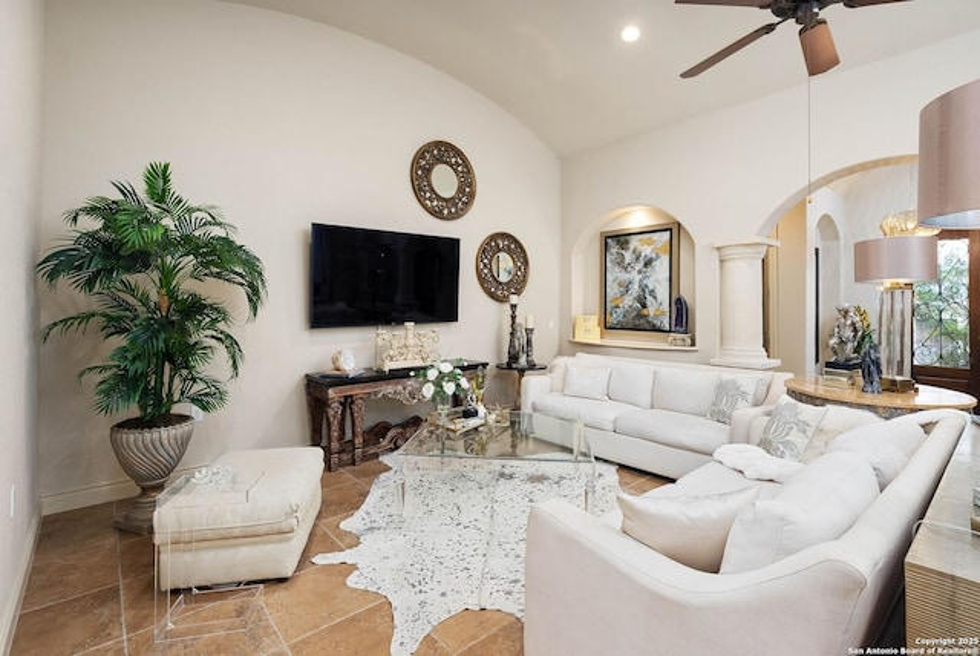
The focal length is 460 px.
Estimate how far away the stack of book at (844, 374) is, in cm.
345.4
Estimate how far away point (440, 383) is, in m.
3.05
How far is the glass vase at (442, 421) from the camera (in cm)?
306.7
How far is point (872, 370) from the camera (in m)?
3.13
